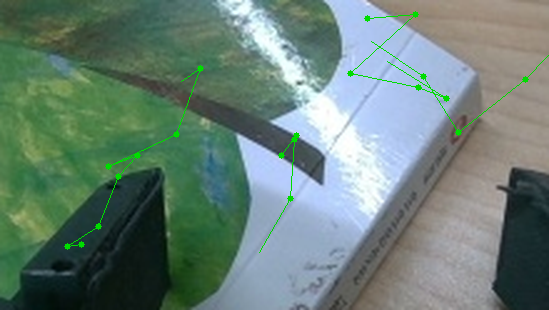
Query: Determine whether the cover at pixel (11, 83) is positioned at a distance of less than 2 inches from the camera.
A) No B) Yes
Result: A
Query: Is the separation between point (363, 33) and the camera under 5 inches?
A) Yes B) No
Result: A
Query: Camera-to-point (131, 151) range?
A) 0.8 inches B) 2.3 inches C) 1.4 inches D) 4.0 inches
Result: D
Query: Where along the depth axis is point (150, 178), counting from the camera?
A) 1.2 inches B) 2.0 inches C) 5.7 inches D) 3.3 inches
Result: D
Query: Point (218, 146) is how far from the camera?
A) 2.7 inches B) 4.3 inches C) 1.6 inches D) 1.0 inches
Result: B
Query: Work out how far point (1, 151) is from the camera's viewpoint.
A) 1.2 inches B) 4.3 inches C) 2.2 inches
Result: B
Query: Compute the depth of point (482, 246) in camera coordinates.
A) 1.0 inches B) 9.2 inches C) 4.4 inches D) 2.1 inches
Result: C
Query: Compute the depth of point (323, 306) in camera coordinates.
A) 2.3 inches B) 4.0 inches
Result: B
